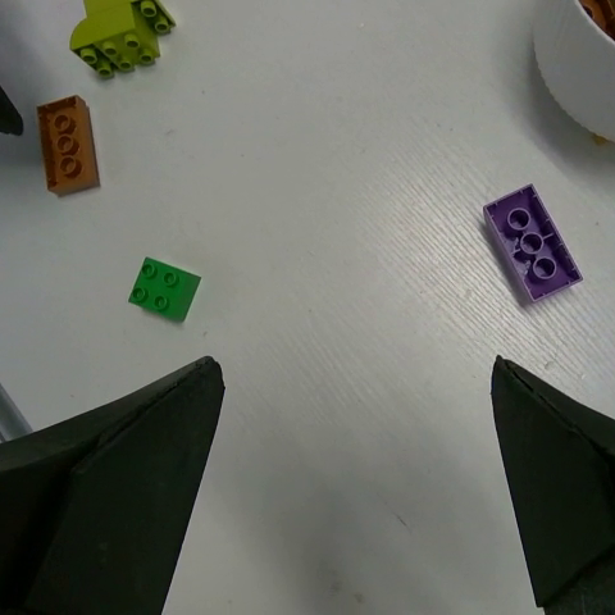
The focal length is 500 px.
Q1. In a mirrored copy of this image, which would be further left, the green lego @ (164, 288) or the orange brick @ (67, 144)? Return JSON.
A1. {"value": "the green lego"}

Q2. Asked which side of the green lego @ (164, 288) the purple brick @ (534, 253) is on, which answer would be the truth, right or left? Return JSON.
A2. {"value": "right"}

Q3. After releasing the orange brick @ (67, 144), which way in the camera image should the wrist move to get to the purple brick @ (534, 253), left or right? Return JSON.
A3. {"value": "right"}

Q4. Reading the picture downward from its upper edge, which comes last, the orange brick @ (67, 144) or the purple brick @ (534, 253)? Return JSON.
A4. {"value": "the purple brick"}

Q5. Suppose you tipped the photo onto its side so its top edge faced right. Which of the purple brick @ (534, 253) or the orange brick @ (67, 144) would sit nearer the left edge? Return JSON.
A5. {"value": "the purple brick"}

